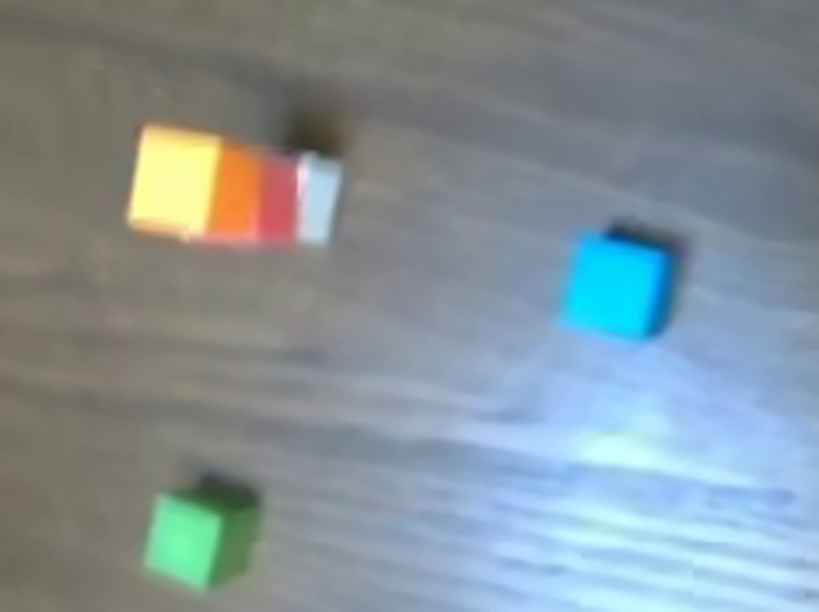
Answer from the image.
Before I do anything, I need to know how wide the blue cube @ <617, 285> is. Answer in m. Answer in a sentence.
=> From the image, the width of the blue cube @ <617, 285> is estimated at 0.028 m.
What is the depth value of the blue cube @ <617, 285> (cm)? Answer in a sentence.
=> The distance between the lens and the blue cube @ <617, 285> is 33.2 cm.
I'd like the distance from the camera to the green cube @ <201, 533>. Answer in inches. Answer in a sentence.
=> The green cube @ <201, 533> appears at a camera distance of 15.0 in.
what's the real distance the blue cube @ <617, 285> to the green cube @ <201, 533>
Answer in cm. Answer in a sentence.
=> Taking depth into account, the blue cube @ <617, 285> and the green cube @ <201, 533> are 16.3 cm apart.
